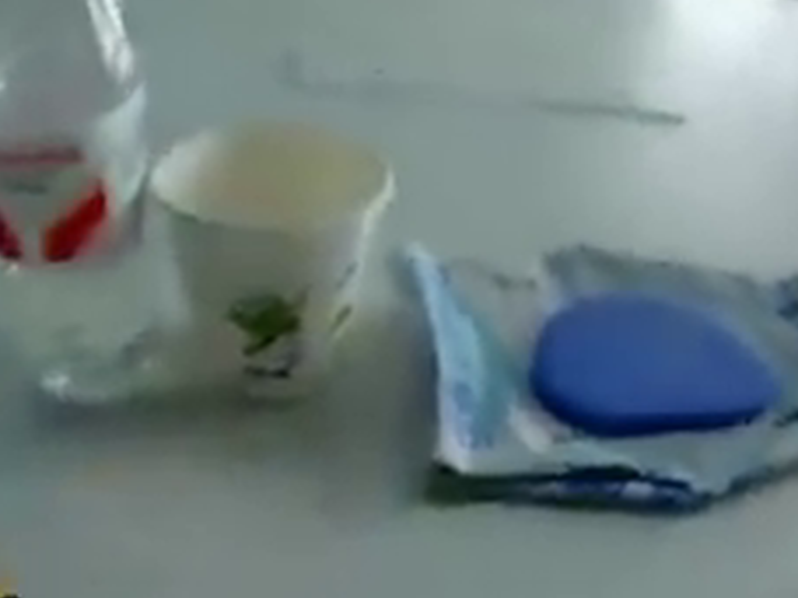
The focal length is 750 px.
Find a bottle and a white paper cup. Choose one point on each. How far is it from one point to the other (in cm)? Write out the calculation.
Bottle: pixel (54, 103), depth ≈ 17.5 cm
White paper cup: pixel (225, 190), depth ≈ 24.7 cm
Offset in the image plane ≈ 3.4 cm
Depth offset = 24.7 - 17.5 = 7.2 cm
Distance = √(offset in the image plane² + depth offset²) = √(3.4² + 7.2²) = 8.0 cm
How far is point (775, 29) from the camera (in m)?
0.853
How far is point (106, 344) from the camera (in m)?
0.231
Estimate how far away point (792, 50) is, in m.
0.779
